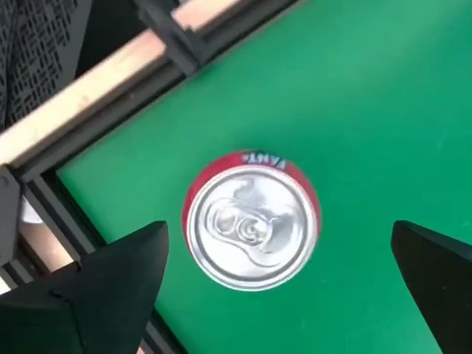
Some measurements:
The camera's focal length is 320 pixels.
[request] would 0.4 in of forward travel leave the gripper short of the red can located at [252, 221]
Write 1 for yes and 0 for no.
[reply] 1
